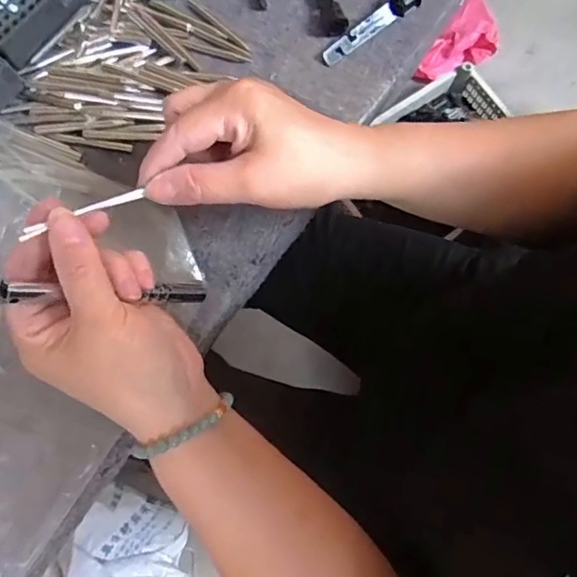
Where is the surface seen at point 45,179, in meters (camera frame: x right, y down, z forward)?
(-0.159, -0.072, 0.336)

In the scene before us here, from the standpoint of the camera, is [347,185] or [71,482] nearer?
[347,185]

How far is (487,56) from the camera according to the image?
1.047m

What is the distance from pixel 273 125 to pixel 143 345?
0.411 feet

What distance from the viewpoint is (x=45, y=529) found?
29.6cm

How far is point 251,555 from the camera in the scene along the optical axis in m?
0.269

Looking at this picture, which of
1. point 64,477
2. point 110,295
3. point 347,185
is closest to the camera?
point 110,295

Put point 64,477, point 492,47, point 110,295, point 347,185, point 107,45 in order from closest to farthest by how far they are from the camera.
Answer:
point 110,295 < point 347,185 < point 64,477 < point 107,45 < point 492,47

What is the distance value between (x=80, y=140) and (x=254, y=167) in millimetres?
160

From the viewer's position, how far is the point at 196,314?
1.078ft

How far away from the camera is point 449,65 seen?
102.4 centimetres

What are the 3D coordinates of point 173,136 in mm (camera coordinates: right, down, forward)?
(-58, -77, 257)

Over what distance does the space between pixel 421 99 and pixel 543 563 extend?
78.9 centimetres

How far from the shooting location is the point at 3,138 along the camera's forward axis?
13.43 inches

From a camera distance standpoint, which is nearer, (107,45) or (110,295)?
(110,295)

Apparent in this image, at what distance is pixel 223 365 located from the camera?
1.919 ft

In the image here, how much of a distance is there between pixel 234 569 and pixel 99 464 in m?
0.103

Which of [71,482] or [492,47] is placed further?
[492,47]

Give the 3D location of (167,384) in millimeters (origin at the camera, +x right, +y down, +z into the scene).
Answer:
(-59, 47, 252)

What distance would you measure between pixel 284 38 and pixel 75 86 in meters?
0.152

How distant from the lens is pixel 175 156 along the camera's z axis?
10.35 inches

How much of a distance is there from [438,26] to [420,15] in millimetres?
17

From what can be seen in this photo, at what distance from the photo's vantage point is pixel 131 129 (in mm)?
348
